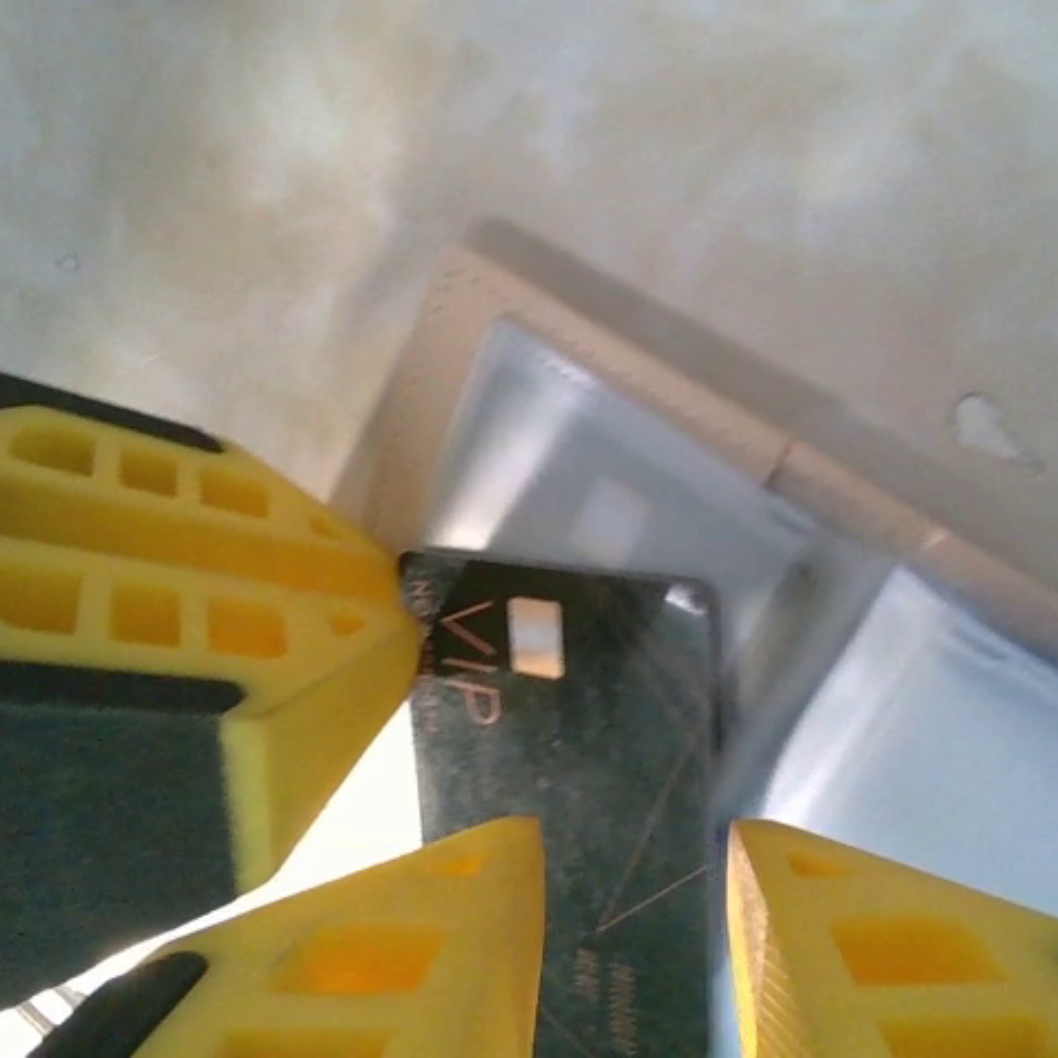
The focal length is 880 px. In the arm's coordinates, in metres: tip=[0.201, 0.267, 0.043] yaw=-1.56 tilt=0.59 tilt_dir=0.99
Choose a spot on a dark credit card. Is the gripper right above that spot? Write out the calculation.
Dark credit card: pixel (565, 695)
Spot straight below the gripper: (734, 772)
Gap right in the picture ≈ -0.024 m
Gap up in the picture ≈ 0.007 m
Picture right, in the arm's axes = (cos(yaw), sin(yaw)) = (cos(-1.56), sin(-1.56)) = (0.011, -1.000)
Picture up, in the arm's axes = (-sin(yaw), cos(yaw)) = (1.000, 0.011)
Move = gap right · picture right + gap up · picture up = -0.024 · (0.011, -1.000) + 0.007 · (1.000, 0.011) = (0.007, 0.024) m
New position = tip + move = (0.201, 0.267) + (0.007, 0.024) = (0.208, 0.291) m
Distance to move = √(0.007² + 0.024²) = 0.025 m
Lined up (within 0.02 m)? 0.025 ≥ 0.02, so no
